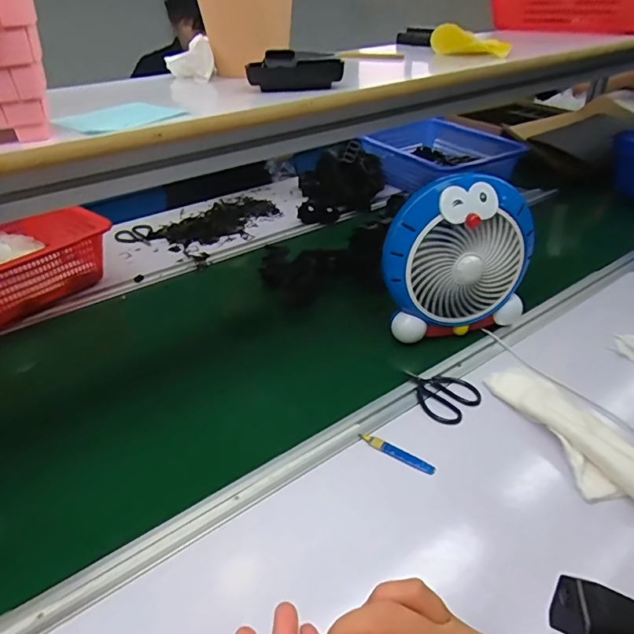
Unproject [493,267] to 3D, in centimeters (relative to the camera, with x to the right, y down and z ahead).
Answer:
(26.3, -7.4, 71.3)

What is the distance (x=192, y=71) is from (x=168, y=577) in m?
0.76

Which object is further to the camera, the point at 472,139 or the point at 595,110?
the point at 595,110

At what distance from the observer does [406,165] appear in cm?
116.1

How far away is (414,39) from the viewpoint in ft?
2.83

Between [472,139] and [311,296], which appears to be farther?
[472,139]

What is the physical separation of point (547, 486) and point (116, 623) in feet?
2.10

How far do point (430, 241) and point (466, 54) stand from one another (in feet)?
1.06

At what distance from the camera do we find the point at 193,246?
1.05 meters

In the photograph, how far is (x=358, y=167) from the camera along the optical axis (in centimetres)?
117.3

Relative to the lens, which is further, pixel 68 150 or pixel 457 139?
pixel 457 139

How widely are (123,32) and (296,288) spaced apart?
1416 millimetres

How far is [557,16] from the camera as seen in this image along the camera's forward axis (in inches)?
38.60

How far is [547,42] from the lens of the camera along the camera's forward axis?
3.128ft

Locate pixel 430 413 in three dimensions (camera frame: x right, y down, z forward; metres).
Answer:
(0.151, 0.128, 0.638)

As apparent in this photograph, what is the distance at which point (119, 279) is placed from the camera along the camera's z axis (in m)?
0.95

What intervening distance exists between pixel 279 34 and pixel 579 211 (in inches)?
38.30

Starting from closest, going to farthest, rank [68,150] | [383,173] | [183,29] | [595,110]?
[68,150] < [183,29] < [383,173] < [595,110]

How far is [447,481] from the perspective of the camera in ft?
1.83

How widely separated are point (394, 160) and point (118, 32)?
1190mm

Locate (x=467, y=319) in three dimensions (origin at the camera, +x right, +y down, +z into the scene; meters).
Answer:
(0.237, 0.004, 0.755)

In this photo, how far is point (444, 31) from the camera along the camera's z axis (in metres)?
0.73

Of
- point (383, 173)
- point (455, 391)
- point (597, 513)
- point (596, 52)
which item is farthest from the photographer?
point (383, 173)
